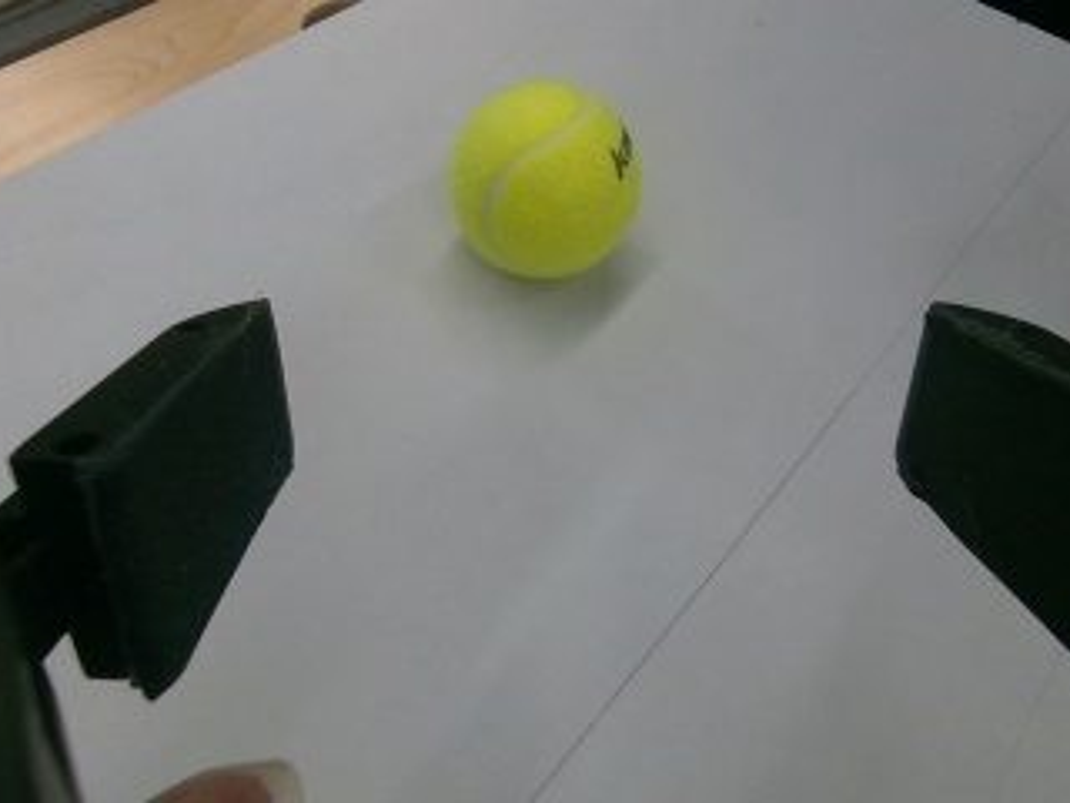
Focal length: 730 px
Judging by the image, how wide do you think the ball is? A rough figure will do. Spell it out.
six centimetres
Looking at this photo, what's the depth of the ball? A rough figure will do. Spell it out.
twenty-three centimetres
